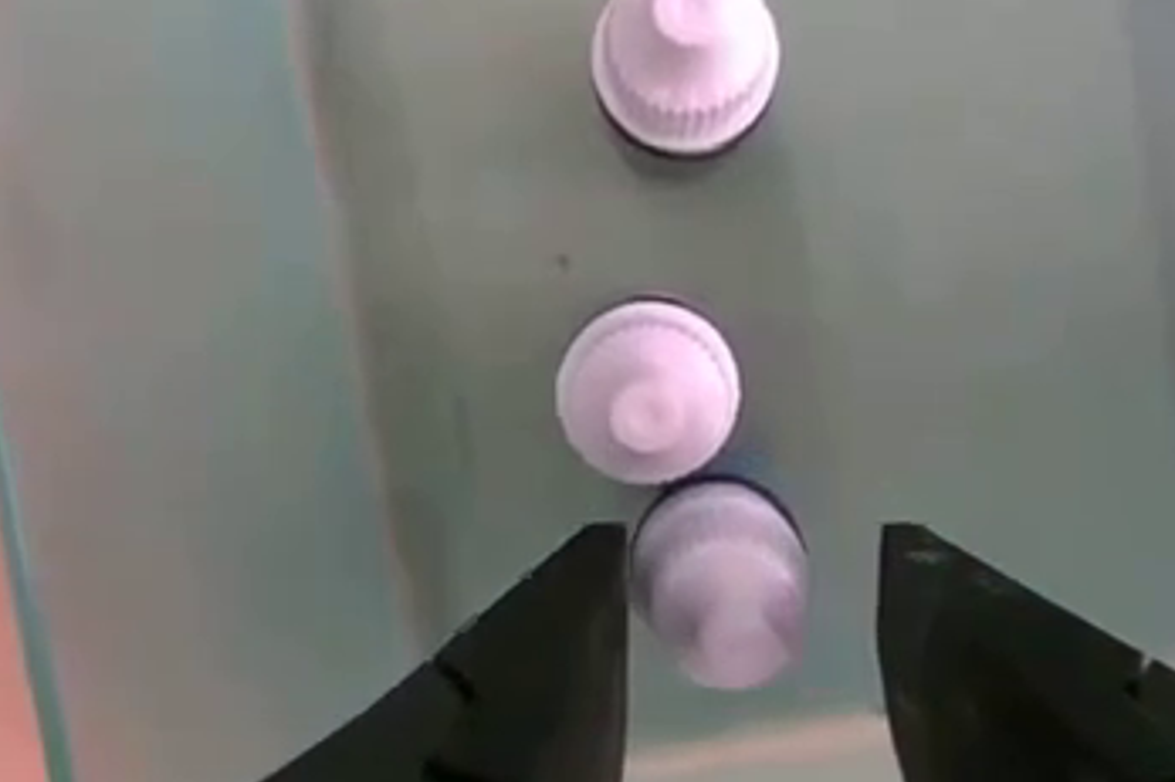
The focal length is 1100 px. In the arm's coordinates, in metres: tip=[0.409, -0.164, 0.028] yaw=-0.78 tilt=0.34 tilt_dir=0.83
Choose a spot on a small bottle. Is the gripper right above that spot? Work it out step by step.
Small bottle: pixel (719, 546)
Going straight down, the gripper lands at: (759, 565)
Error right in the image ≈ -0.004 m
Error up in the image ≈ 0.003 m
Image right, in the arm's axes = (cos(yaw), sin(yaw)) = (cos(-0.78), sin(-0.78)) = (0.711, -0.703)
Image up, in the arm's axes = (-sin(yaw), cos(yaw)) = (0.703, 0.711)
Move = error right × image right + error up × image up = -0.004 × (0.711, -0.703) + 0.003 × (0.703, 0.711) = (-0.001, 0.005) m
Goal = tip + move = (0.409, -0.164) + (-0.001, 0.005) = (0.408, -0.159) m
Distance to move = √((-0.001)² + 0.005²) = 0.005 m
Lined up (within 0.02 m)? 0.005 < 0.02, so yes
